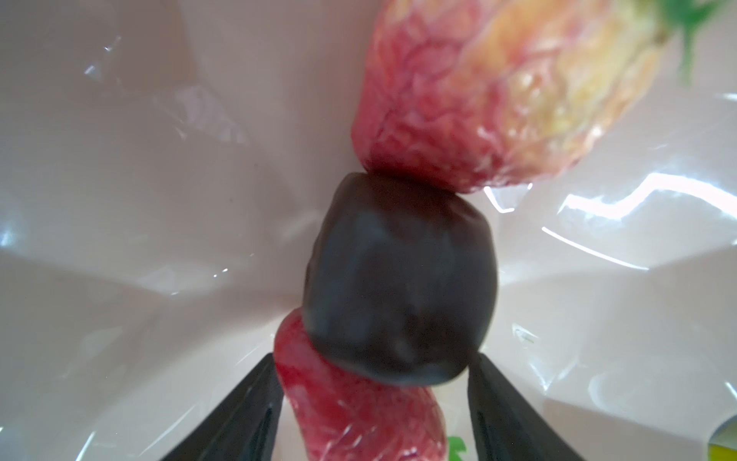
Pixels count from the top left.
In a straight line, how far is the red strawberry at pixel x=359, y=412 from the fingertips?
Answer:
Measured at the fingertips, my distance to the red strawberry at pixel x=359, y=412 is 2.0 cm.
